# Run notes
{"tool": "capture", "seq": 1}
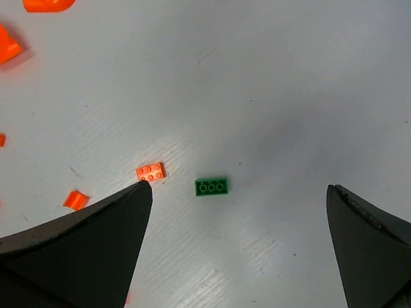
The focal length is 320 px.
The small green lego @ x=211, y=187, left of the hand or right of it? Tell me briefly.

Left, as far as I can tell.

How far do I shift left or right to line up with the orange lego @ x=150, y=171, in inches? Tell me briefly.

Approximately 3.7 inches to the left.

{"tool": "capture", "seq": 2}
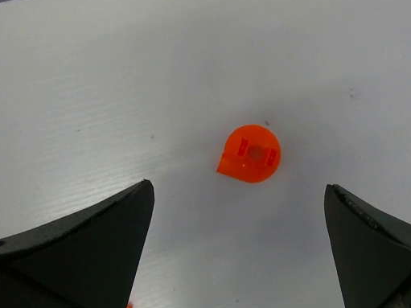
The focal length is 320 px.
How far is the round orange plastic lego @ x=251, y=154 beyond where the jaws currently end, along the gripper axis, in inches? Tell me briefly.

3.0 inches ahead.

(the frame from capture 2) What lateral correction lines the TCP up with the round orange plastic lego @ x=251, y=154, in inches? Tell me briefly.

Should be 0.2 inches to the right.

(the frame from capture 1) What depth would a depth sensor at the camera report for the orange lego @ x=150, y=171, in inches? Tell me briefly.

About 12.1 inches from the camera.

